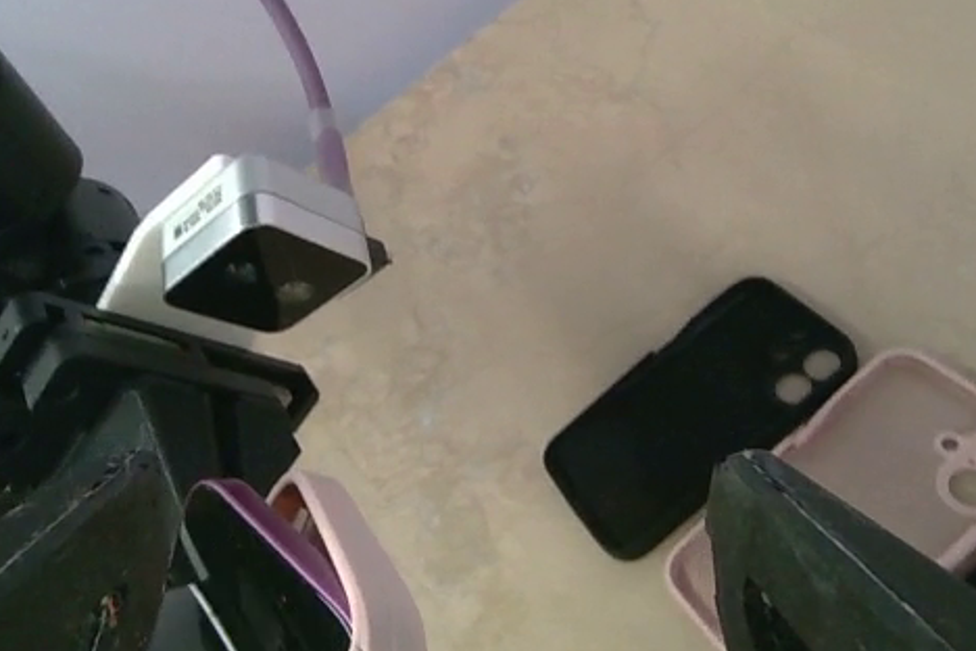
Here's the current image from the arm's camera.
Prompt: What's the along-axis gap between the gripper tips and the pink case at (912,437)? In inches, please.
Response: 7.7 inches

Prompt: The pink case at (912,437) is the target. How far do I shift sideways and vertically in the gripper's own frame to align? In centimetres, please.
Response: right by 19.9 centimetres; down by 16.3 centimetres

